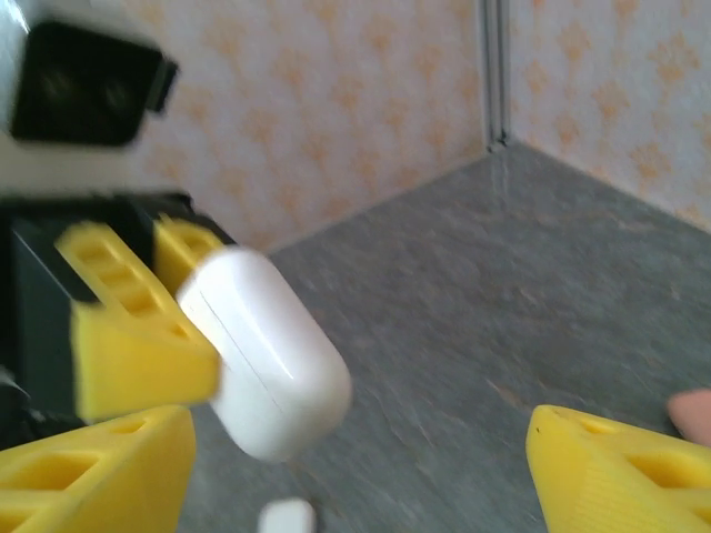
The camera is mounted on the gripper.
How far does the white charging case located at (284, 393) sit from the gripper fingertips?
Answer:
3.0 cm
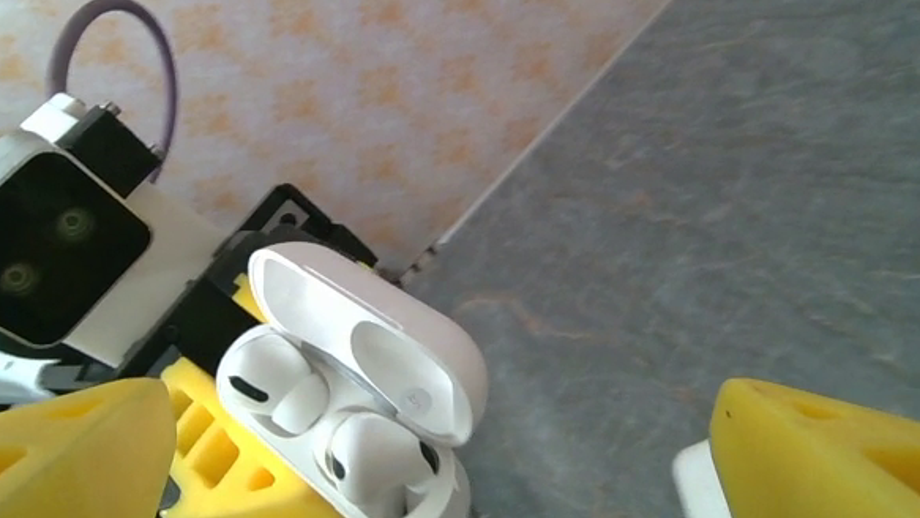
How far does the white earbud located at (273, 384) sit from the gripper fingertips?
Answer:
4.3 cm
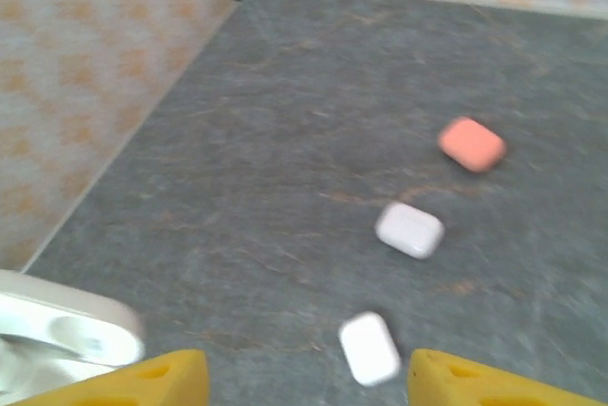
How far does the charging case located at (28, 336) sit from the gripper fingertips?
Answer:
9.5 cm
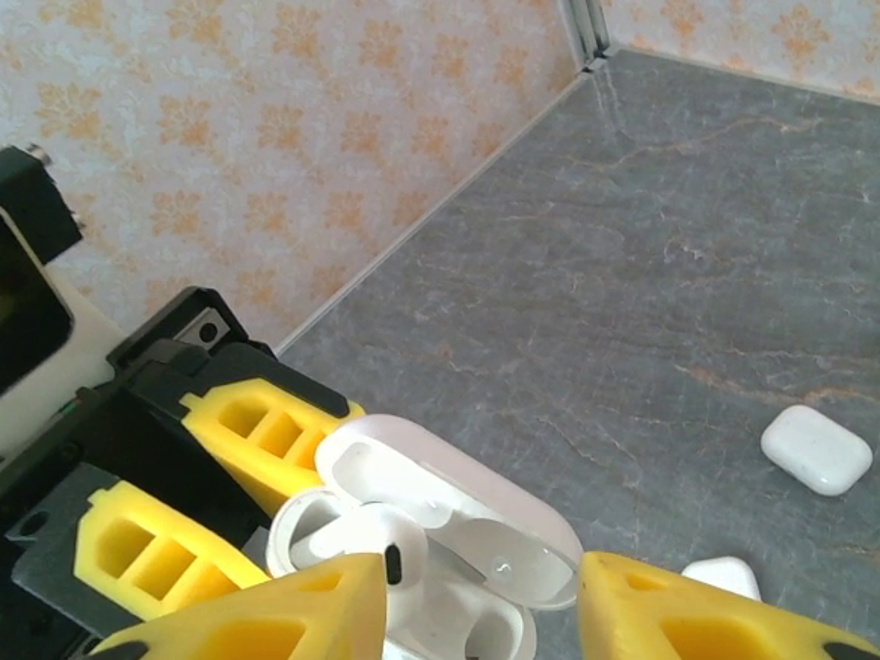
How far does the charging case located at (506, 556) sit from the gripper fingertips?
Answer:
3.1 cm
